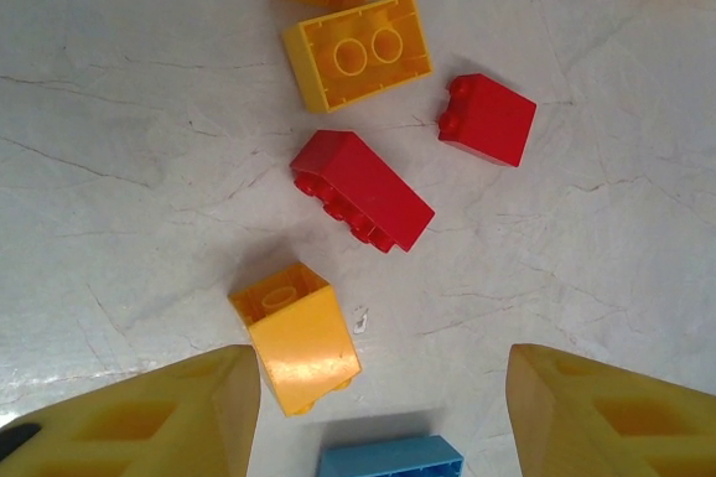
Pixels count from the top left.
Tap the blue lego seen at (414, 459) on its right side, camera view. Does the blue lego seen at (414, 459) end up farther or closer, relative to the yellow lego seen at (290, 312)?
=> Closer
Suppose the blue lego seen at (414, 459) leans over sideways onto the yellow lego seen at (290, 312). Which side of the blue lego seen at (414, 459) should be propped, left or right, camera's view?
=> Left
